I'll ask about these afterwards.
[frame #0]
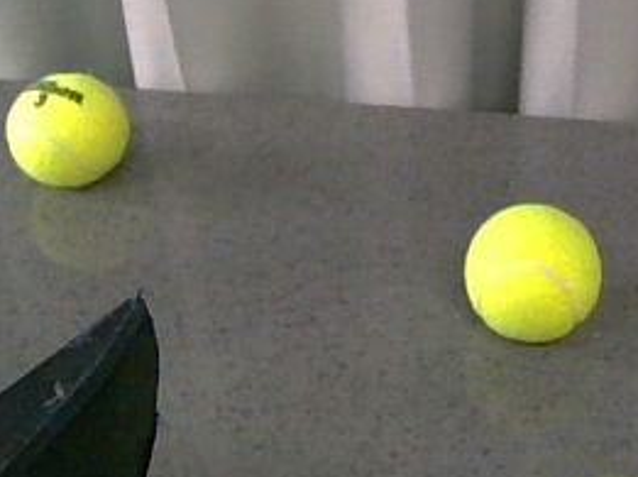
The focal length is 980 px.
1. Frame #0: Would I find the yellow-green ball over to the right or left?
Right.
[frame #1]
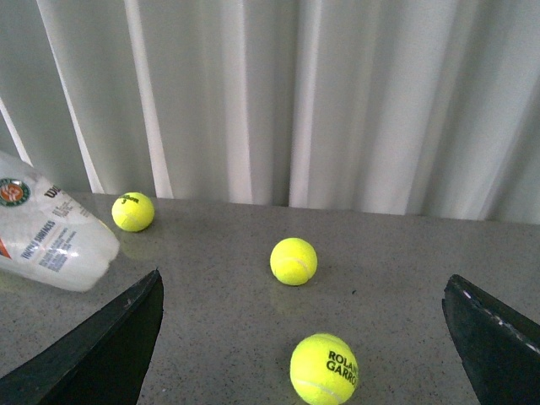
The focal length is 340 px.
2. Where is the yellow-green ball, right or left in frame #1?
Left.
